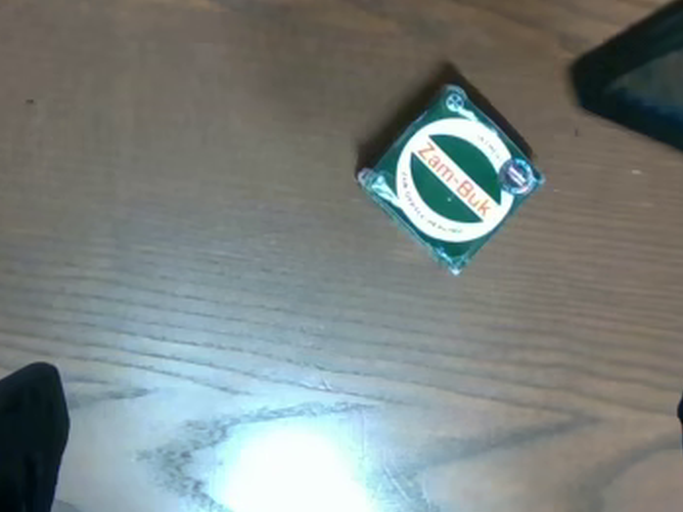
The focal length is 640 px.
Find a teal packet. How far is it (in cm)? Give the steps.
Position in the image: (455, 176)
Edge pixels: (403, 228), (500, 131)
Size in the image = √((500 − 403)² + (228 − 131)²) = 137 px
Physical size ≈ 6.3 cm
Distance from the camera = focal length × physical size / size in the image = 640 × 6.3 / 137 = 29.4 cm
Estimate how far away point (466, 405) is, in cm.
31.6
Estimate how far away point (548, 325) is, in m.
0.321
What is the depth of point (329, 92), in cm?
30.7
